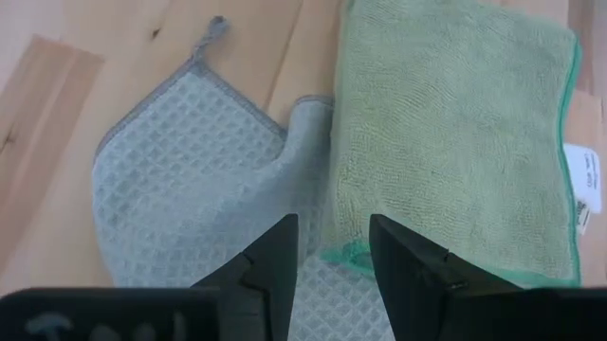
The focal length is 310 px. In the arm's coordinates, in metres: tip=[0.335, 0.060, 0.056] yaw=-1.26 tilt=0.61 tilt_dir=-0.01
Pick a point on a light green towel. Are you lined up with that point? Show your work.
Light green towel: at (456, 76)
Going straight down, the gripper lands at: (297, 229)
Gap right in the image ≈ 0.108 m
Gap up in the image ≈ 0.104 m
Image right, in the arm's axes = (cos(yaw), sin(yaw)) = (cos(-1.26), sin(-1.26)) = (0.306, -0.952)
Image up, in the arm's axes = (-sin(yaw), cos(yaw)) = (0.952, 0.306)
Move = gap right × image right + gap up × image up = 0.108 × (0.306, -0.952) + 0.104 × (0.952, 0.306) = (0.132, -0.071) m
New position = tip + move = (0.335, 0.060) + (0.132, -0.071) = (0.467, -0.011) m
Length of the move = √(0.132² + (-0.071)²) = 0.150 m
Lined up (within 0.02 m)? 0.150 ≥ 0.02, so no
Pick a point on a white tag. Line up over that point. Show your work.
White tag: at (582, 157)
Going straight down, the gripper lands at: (297, 229)
Gap right in the image ≈ 0.224 m
Gap up in the image ≈ 0.056 m
Image right, in the arm's axes = (cos(yaw), sin(yaw)) = (cos(-1.26), sin(-1.26)) = (0.306, -0.952)
Image up, in the arm's axes = (-sin(yaw), cos(yaw)) = (0.952, 0.306)
Move = gap right × image right + gap up × image up = 0.224 × (0.306, -0.952) + 0.056 × (0.952, 0.306) = (0.122, -0.196) m
New position = tip + move = (0.335, 0.060) + (0.122, -0.196) = (0.457, -0.136) m
Length of the move = √(0.122² + (-0.196)²) = 0.231 m
Lined up before moving (within 0.02 m)? 0.231 ≥ 0.02, so no
